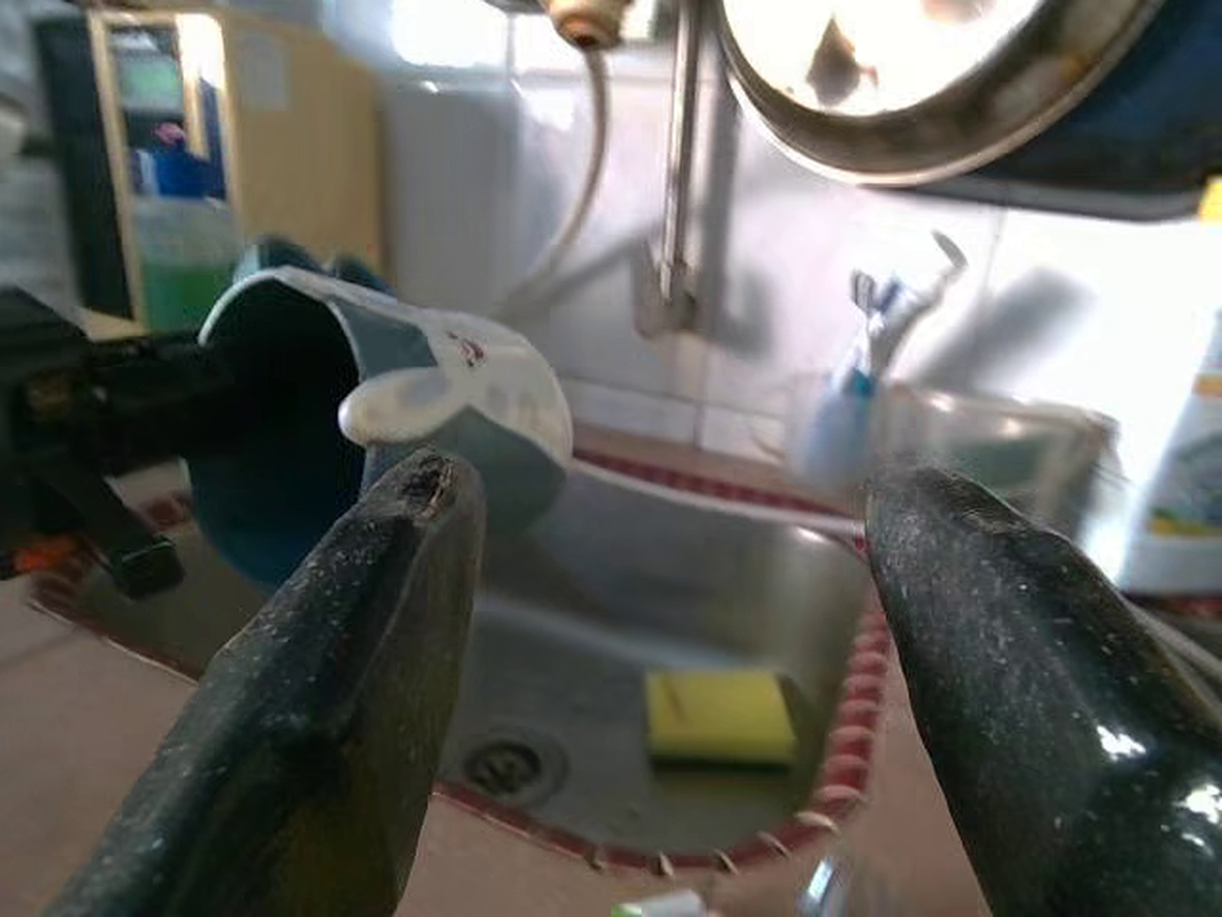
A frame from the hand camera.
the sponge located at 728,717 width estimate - 6.5 centimeters
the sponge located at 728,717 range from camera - 52.1 centimeters
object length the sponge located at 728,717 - 9.5 centimeters
